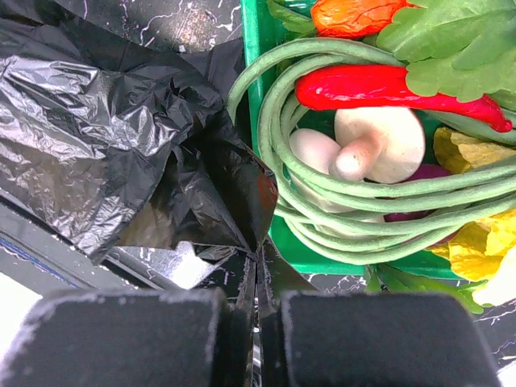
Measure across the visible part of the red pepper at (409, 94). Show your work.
Physical span ≈ 14.0 cm
Endpoints: (298, 81), (497, 105)
Apparent span = √((497 - 298)² + (105 - 81)²) = 200 px
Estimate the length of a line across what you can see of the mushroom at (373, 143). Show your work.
Physical span ≈ 7.3 cm
Endpoints: (337, 141), (424, 147)
Apparent span = √((424 - 337)² + (147 - 141)²) = 87 px
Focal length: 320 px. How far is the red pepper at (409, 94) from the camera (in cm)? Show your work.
Distance = focal length × physical span / apparent span = 320 × 14.0 / 200 = 22.4 cm
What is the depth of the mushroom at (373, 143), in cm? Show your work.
Distance = focal length × physical span / apparent span = 320 × 7.3 / 87 = 26.9 cm
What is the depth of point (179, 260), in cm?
39.8
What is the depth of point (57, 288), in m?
0.451
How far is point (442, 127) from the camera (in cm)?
27.1
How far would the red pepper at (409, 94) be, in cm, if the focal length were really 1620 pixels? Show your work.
Distance = focal length × physical span / apparent span = 1620 × 14.0 / 200 = 113.4 cm
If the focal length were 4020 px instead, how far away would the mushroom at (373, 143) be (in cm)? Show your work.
Distance = focal length × physical span / apparent span = 4020 × 7.3 / 87 = 337.3 cm
